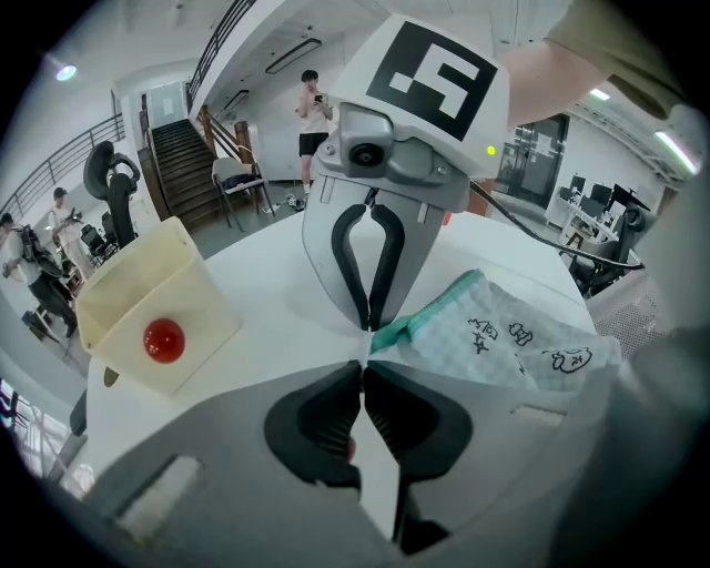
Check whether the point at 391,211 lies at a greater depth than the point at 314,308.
Nope.
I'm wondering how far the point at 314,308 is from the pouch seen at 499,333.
About 0.177 m, straight-line.
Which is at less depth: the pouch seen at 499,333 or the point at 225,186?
I'd say the pouch seen at 499,333.
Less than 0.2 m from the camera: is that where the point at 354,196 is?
Yep.
